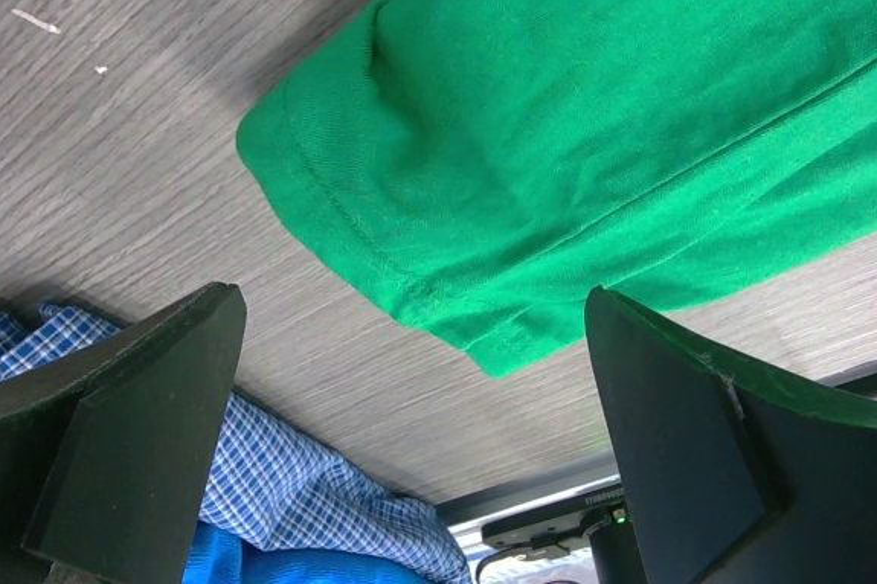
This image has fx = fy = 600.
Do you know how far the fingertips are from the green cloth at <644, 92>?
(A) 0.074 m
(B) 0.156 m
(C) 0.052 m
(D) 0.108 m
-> A
